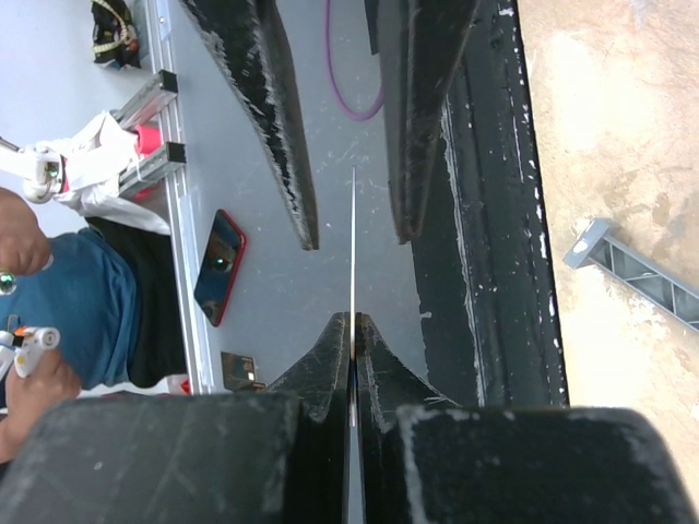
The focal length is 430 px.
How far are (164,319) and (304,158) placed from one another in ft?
2.825

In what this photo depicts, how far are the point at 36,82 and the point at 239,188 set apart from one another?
6.843ft

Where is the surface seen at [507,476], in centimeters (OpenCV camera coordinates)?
(1.1, 1.5, 3.0)

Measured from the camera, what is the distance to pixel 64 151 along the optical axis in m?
0.767

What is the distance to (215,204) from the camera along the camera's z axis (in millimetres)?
596

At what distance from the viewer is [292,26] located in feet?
1.490

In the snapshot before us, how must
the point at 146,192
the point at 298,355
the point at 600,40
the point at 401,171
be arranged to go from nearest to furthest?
the point at 401,171 → the point at 600,40 → the point at 298,355 → the point at 146,192

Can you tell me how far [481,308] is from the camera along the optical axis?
1.091 ft

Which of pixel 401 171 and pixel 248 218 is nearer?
pixel 401 171

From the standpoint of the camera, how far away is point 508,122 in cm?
30.8

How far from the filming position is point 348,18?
0.399 metres

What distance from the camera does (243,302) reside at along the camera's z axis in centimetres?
56.4

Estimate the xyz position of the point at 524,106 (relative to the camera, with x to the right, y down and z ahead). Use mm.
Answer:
(117, -114, 300)

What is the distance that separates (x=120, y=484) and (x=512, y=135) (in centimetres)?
32.4

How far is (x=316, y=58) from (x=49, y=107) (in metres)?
2.175

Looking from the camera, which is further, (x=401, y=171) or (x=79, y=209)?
(x=79, y=209)

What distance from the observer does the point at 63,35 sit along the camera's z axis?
2.058 meters
